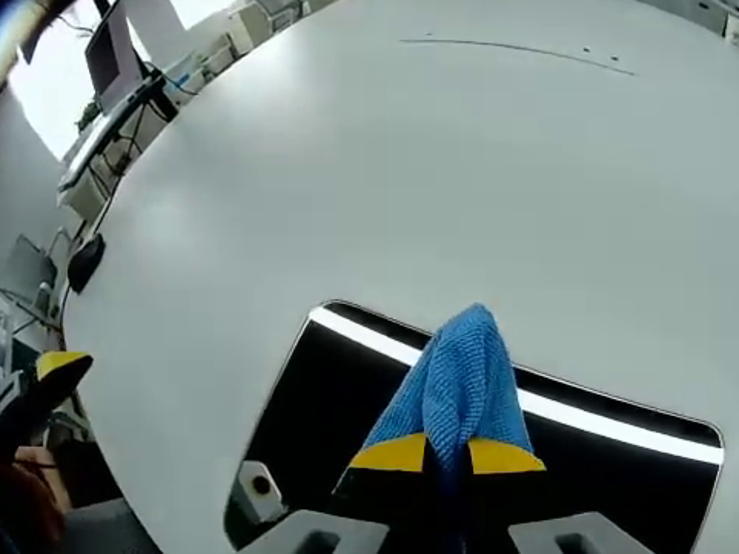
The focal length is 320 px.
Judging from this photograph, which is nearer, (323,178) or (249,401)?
(249,401)

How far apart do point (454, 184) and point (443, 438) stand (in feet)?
0.499

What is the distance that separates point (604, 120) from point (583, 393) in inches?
8.59

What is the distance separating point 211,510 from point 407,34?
55.0 cm

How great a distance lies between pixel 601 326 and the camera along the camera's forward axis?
123 mm

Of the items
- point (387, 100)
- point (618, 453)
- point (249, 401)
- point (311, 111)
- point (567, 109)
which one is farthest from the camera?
point (311, 111)

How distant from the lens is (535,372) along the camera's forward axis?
0.122m

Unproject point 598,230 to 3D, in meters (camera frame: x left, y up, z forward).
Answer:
(-0.126, 0.028, 0.146)

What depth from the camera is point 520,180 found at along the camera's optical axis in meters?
0.179

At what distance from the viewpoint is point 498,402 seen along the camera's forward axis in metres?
0.098

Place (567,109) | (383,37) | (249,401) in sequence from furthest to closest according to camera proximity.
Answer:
(383,37) > (567,109) > (249,401)

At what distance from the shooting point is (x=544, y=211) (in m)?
0.163

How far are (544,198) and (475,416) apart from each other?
5.41 inches

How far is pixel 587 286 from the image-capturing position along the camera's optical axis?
134 millimetres

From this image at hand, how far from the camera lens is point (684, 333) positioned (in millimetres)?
102

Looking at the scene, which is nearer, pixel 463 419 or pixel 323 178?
pixel 463 419

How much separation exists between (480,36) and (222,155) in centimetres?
34.3

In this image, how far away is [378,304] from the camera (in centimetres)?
16.6

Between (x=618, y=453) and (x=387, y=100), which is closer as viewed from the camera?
(x=618, y=453)

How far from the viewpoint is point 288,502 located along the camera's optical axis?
0.418ft

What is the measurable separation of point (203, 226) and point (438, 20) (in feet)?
1.454

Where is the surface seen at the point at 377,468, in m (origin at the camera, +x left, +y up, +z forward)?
(0.000, -0.053, 0.078)

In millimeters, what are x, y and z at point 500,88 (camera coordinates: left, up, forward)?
(-108, 173, 237)
